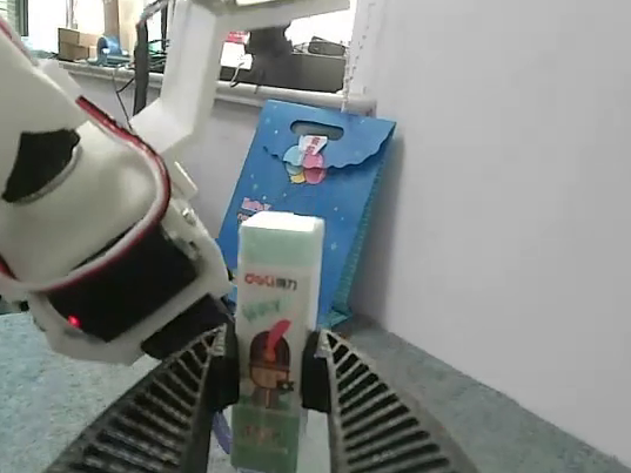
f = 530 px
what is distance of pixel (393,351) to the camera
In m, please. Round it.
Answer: It's about 0.57 m away.
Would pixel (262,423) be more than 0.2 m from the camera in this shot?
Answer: nope
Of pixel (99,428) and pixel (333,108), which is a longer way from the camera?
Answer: Farther: pixel (333,108)
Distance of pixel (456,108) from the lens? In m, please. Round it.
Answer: 0.58 m.
